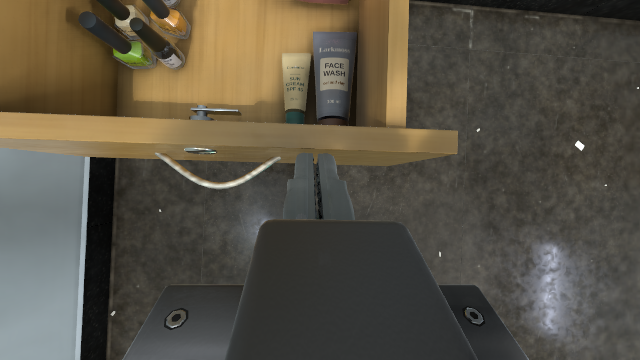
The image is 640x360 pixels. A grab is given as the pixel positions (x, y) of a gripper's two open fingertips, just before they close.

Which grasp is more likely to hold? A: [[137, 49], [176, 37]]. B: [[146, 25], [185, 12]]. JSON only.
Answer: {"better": "A", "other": "slips"}

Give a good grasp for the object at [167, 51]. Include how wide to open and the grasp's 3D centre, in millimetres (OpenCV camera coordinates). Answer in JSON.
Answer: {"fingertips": [[144, 56], [170, 31]], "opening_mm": 39, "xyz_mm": [-177, -148, 265]}

